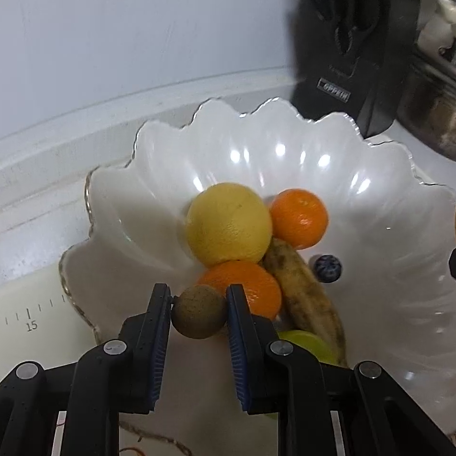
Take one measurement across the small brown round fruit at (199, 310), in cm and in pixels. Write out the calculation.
Actual size ≈ 2.2 cm
Opposite edges: (199, 284), (199, 339)
Size in the image = 339 - 284 = 55 px
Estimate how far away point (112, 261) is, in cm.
15.8
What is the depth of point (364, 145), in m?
0.23
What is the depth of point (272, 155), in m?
0.24
